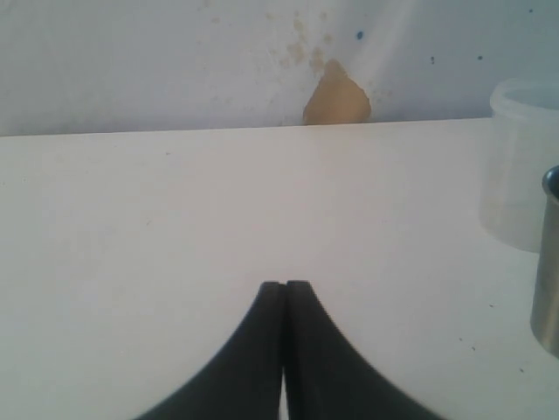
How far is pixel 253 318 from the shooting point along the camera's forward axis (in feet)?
0.30

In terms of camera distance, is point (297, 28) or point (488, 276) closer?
point (488, 276)

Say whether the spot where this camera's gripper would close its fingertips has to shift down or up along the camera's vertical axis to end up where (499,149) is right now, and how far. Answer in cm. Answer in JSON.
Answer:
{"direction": "up", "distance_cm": 6.8}

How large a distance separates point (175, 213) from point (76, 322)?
0.547ft

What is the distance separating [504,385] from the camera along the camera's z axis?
28.1 cm

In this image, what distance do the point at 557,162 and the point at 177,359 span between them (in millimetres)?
327

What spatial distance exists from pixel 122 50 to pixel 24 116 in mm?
223

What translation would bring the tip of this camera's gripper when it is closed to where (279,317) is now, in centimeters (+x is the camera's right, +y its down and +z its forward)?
(-0.1, -0.4, -2.5)

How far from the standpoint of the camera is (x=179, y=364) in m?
0.31

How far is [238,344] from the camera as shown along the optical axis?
0.08 metres

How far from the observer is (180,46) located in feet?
2.20

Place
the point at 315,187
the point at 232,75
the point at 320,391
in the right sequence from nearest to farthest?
the point at 320,391, the point at 315,187, the point at 232,75

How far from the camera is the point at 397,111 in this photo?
711 mm

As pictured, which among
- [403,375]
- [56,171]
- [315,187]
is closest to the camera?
[403,375]

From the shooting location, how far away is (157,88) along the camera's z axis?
70.8 cm

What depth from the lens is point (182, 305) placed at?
0.36 meters

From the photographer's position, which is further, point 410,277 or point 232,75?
point 232,75

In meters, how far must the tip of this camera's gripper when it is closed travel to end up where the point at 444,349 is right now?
0.23

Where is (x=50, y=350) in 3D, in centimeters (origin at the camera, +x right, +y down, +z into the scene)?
(-17.1, 12.0, 32.7)

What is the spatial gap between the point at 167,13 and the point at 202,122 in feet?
0.57

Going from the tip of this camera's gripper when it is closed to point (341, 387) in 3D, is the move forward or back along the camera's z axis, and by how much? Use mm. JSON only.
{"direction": "back", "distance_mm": 51}

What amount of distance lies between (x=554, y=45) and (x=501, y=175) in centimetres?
39.1

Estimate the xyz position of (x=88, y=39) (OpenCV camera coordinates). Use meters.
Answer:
(-0.293, -0.233, 0.671)

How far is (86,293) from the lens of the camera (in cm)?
37.9

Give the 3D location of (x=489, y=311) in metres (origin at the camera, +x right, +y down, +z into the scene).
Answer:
(0.164, 0.093, 0.337)

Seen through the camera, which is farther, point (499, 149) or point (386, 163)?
point (386, 163)

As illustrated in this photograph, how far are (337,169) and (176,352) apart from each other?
323 millimetres
